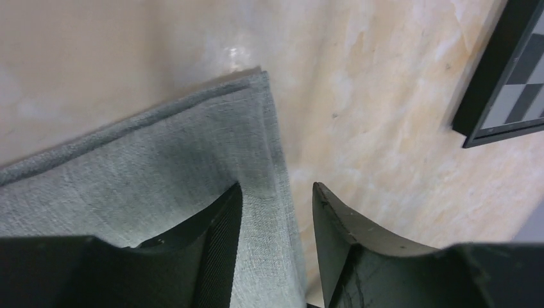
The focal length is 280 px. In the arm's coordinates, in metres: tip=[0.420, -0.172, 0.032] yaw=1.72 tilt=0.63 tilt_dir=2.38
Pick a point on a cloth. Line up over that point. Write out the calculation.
Cloth: pixel (123, 182)
Spot straight below the gripper: (268, 182)
Gap right in the picture ≈ -0.069 m
Gap up in the picture ≈ 0.021 m
Picture right, in the arm's axes = (cos(yaw), sin(yaw)) = (cos(1.72), sin(1.72)) = (-0.149, 0.989)
Picture up, in the arm's axes = (-sin(yaw), cos(yaw)) = (-0.989, -0.149)
Move = gap right × picture right + gap up × picture up = -0.069 × (-0.149, 0.989) + 0.021 × (-0.989, -0.149) = (-0.010, -0.071) m
Target = tip + move = (0.420, -0.172) + (-0.010, -0.071) = (0.410, -0.243) m
Distance to move = √((-0.010)² + (-0.071)²) = 0.072 m
Already lined up (within 0.02 m)? 0.072 ≥ 0.02, so no
